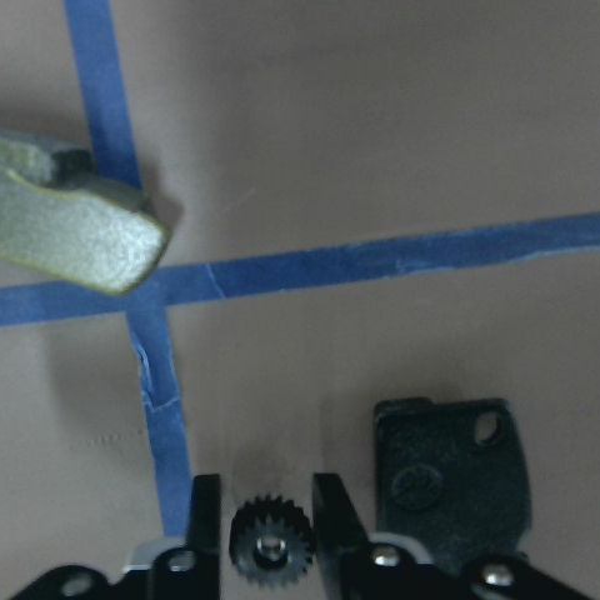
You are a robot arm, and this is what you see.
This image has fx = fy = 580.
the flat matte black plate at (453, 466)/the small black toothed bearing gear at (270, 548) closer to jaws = The small black toothed bearing gear
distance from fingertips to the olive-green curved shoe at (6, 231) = 0.100 m
